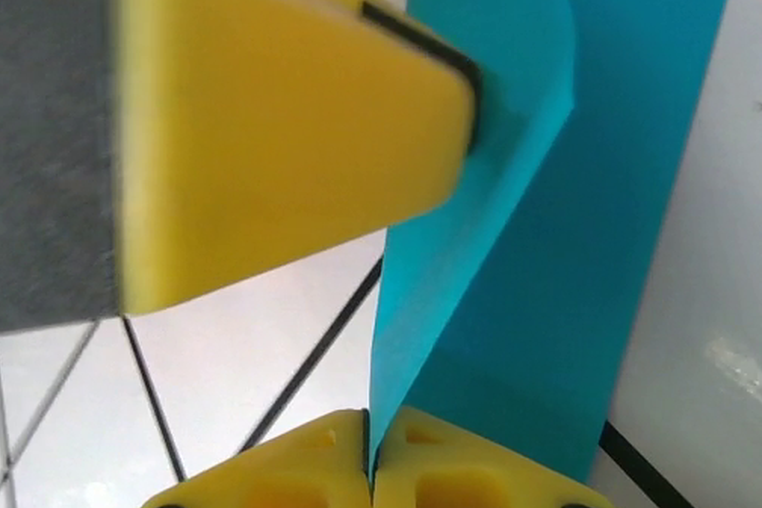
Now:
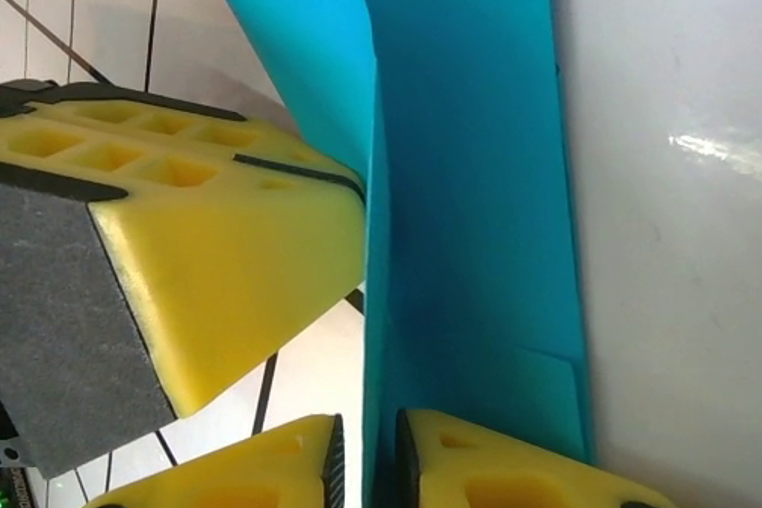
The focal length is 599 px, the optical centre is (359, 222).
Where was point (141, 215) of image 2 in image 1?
moved
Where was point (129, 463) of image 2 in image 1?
[87, 396]
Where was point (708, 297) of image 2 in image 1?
out of view
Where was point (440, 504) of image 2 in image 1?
on the gripper
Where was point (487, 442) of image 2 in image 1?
on the gripper
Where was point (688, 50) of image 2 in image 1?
out of view
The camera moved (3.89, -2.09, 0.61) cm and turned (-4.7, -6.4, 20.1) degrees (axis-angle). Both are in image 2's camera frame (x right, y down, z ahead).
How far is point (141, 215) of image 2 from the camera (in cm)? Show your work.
Match in image 1: it moved, so can't triangulate
Depth by eye ≈ 7.8 cm
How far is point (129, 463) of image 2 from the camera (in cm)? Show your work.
Match in image 1: (87, 396)
Lens distortion: small
Without the rotation = (87, 396) rotated by (4.7, 6.4, -20.1) degrees = (231, 405)
Shift in x = 231 - 129 = 102 px
Pixels from centre = 231 - 359 = -128 px
Depth = (focal length · move right - pixels from centre · move ahead) / shift = (599 · 3.89 - (-128) · 0.61) / 102 = (2330.11 - (-78.08)) / 102 = 2408.19 / 102 = 23.6 cm
